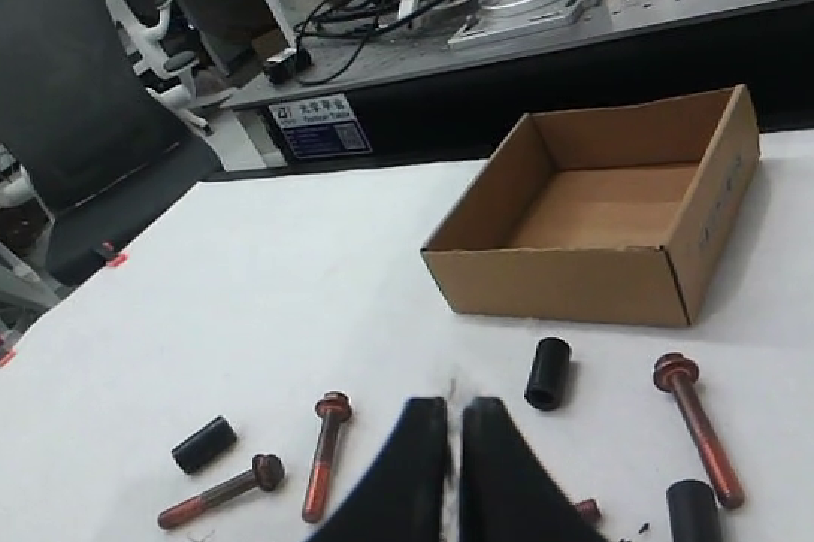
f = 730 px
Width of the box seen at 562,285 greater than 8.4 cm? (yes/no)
Yes
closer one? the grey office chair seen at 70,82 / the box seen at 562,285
The box
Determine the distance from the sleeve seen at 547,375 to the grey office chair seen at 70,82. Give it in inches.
74.1 in
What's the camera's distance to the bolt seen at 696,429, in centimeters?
30.3 cm
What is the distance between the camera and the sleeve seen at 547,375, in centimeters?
35.4 cm
